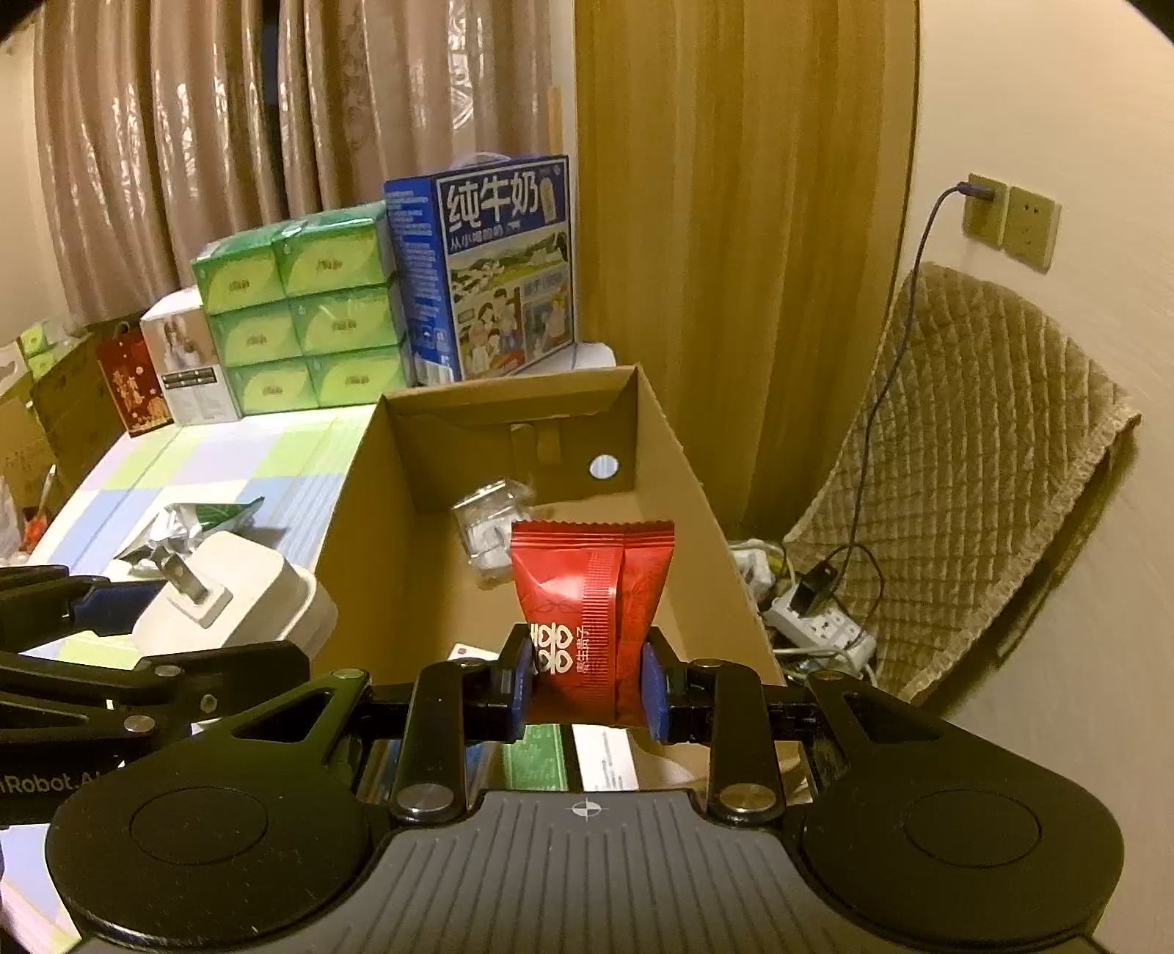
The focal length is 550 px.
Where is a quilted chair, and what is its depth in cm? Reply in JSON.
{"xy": [969, 470], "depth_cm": 54.0}
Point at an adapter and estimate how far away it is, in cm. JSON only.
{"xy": [235, 595], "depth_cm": 14.3}
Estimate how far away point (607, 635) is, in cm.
13.4
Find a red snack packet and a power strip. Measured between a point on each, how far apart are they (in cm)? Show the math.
Red snack packet: at (595, 595), depth ≈ 13.6 cm
Power strip: at (822, 624), depth ≈ 69.1 cm
Difference across the image ≈ 35.1 cm
Depth difference = 69.1 - 13.6 = 55.5 cm
Total distance = sqrt(difference across the image^2 + depth difference^2) = sqrt(35.1^2 + 55.5^2) = 65.7 cm
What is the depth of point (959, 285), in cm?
53.3
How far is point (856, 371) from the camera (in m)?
0.85
